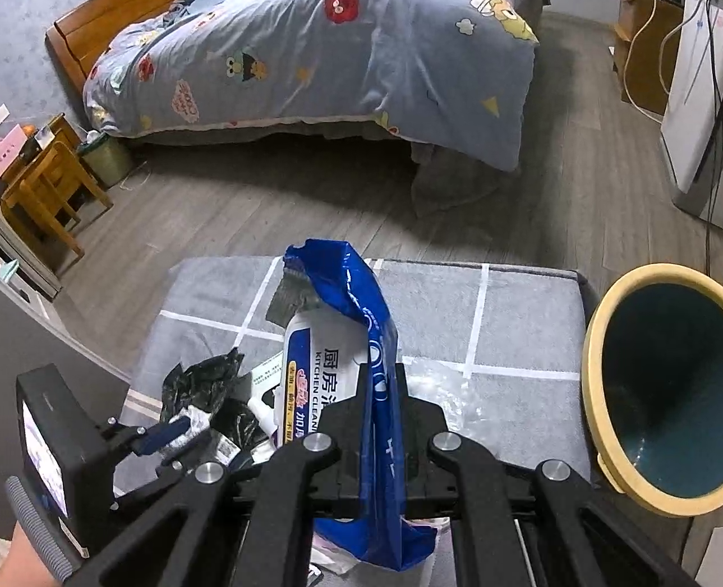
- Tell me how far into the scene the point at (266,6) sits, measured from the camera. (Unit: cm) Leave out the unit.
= 55
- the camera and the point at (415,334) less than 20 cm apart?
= no
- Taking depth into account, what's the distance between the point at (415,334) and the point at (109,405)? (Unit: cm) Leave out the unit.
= 52
